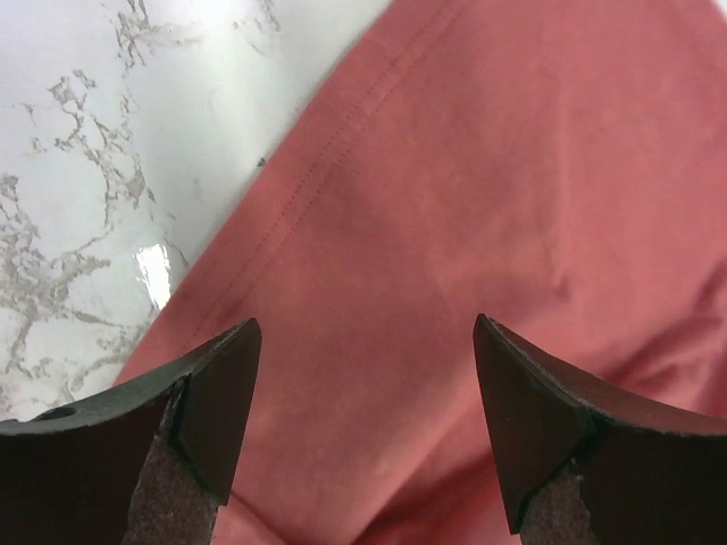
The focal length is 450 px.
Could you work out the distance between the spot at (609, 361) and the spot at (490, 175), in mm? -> 103
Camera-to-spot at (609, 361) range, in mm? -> 198
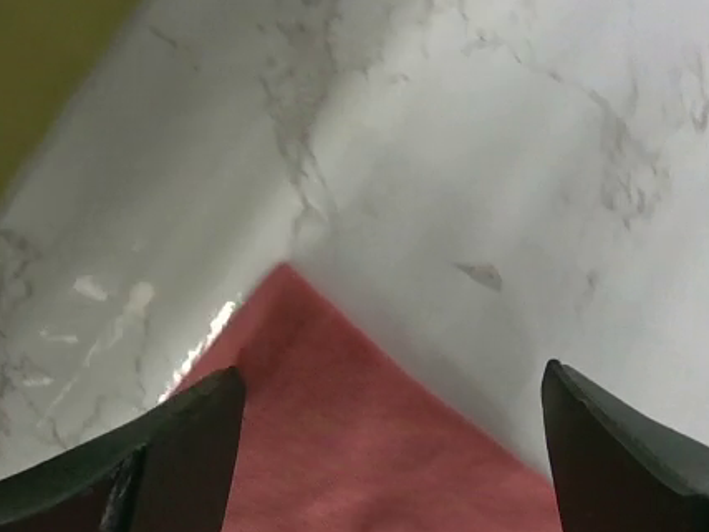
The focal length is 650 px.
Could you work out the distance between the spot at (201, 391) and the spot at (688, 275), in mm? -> 118
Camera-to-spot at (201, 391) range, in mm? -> 124
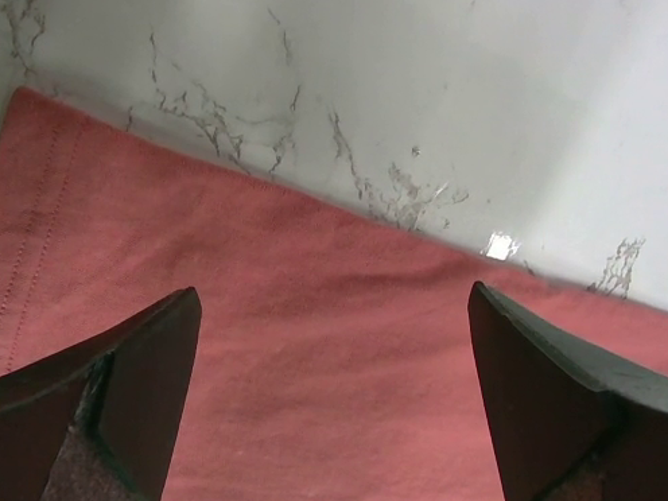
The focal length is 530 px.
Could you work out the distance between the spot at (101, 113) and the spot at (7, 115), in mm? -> 25
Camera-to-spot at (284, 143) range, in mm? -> 171
